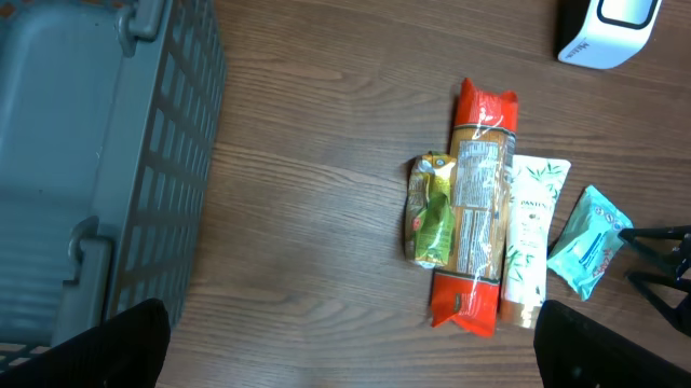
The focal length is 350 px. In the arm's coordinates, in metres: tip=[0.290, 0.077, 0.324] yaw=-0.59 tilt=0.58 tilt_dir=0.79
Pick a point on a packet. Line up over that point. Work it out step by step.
Packet: at (430, 220)
Spot straight below the gripper: (311, 253)
Error right in the picture: about 0.128 m
Error up in the picture: about 0.040 m
Picture right, in the arm's axes = (cos(yaw), sin(yaw)) = (cos(-0.59), sin(-0.59)) = (0.831, -0.556)
Picture up, in the arm's axes = (-sin(yaw), cos(yaw)) = (0.556, 0.831)
Move = error right * picture right + error up * picture up = 0.128 * (0.831, -0.556) + 0.040 * (0.556, 0.831) = (0.129, -0.038) m
New position = tip + move = (0.290, 0.077) + (0.129, -0.038) = (0.419, 0.039) m
Length of the move = sqrt(0.129^2 + (-0.038)^2) = 0.134 m
Lined up before the move (within 0.02 m)? 0.134 >= 0.02, so no
